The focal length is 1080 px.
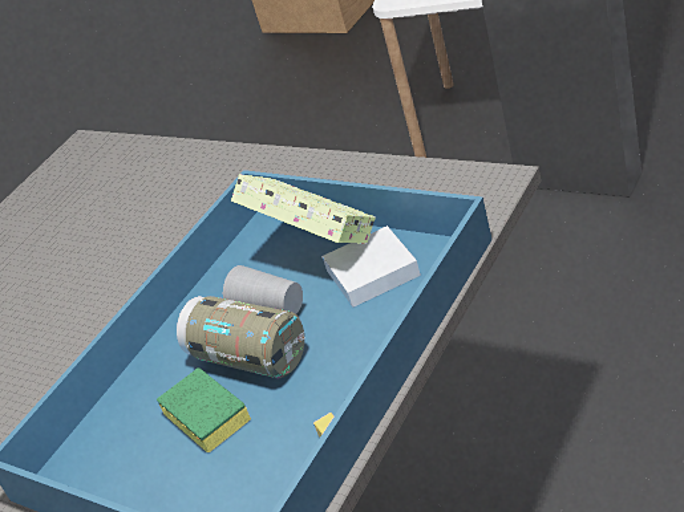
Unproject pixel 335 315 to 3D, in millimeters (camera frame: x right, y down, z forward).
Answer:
(-9, 79, 1459)

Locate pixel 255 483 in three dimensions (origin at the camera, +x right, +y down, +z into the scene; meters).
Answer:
(-0.101, 0.265, 1.263)

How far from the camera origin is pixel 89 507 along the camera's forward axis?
1.22 m

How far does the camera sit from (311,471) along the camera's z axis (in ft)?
3.85

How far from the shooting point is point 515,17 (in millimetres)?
2292

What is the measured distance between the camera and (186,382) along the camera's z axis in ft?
4.54

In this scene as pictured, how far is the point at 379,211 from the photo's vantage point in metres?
1.56

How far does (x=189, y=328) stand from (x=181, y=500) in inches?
9.14

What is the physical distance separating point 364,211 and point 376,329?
0.23 m

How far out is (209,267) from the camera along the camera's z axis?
1.61 m

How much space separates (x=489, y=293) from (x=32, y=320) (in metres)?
1.06

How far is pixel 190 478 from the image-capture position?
1.29 meters

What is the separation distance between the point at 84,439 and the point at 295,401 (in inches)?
11.18

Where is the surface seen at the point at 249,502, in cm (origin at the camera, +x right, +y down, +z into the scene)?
(-10.7, 28.2, 124.4)

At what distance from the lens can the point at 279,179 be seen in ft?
5.33

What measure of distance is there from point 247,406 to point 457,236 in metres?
0.35

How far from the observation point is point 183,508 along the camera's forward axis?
1.26 meters

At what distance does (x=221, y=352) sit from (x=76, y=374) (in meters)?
0.20
